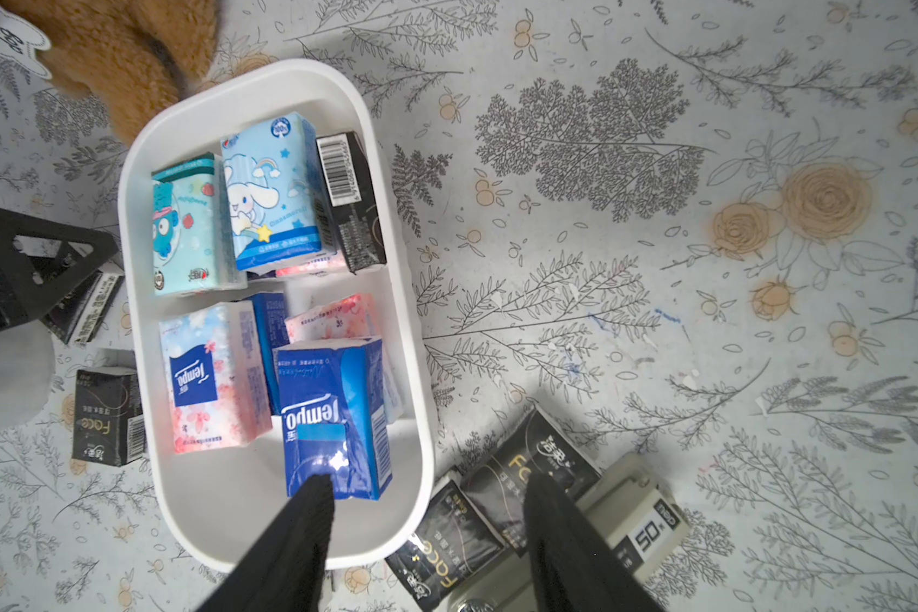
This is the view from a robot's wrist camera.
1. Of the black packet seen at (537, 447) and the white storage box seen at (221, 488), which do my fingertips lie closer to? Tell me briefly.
It's the black packet that's closer.
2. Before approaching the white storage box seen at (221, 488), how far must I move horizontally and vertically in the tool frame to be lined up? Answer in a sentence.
The gripper should go 12.8 cm to the left and 11.6 cm down.
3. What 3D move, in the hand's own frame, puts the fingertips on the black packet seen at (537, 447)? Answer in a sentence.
It's 5.8 cm to the right, 7.4 cm down and 7.9 cm forward.
